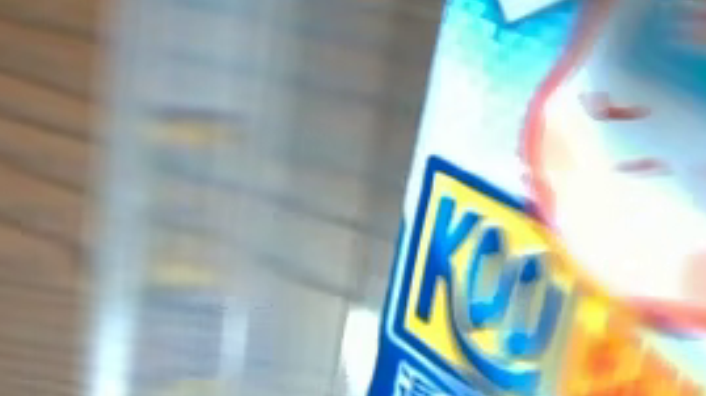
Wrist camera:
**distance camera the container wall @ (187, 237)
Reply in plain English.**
The estimated depth of the container wall @ (187, 237) from the camera is 217 mm.

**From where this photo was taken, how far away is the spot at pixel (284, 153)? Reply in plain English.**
From the viewpoint of this photo, the spot at pixel (284, 153) is 204 mm away.

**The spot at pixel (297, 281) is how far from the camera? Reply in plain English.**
The picture puts the spot at pixel (297, 281) at a depth of 212 mm.

